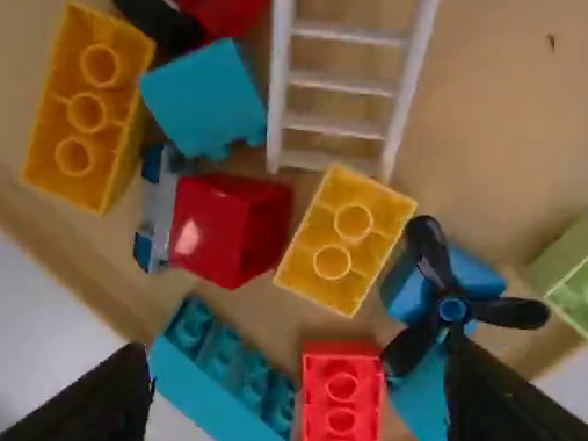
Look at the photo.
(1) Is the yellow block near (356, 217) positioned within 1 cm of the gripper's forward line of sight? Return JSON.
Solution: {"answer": false}
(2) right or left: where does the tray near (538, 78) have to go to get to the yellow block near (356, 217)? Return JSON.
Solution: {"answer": "left"}
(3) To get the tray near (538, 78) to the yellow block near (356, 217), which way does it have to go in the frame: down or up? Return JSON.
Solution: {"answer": "down"}
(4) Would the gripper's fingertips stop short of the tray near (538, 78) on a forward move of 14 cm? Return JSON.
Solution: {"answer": false}
